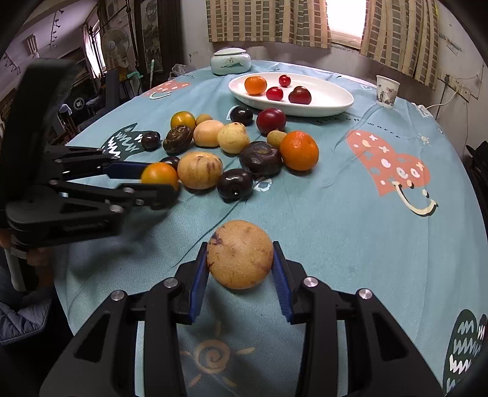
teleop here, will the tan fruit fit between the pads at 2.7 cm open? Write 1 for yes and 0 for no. 0
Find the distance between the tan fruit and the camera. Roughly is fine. 10 cm
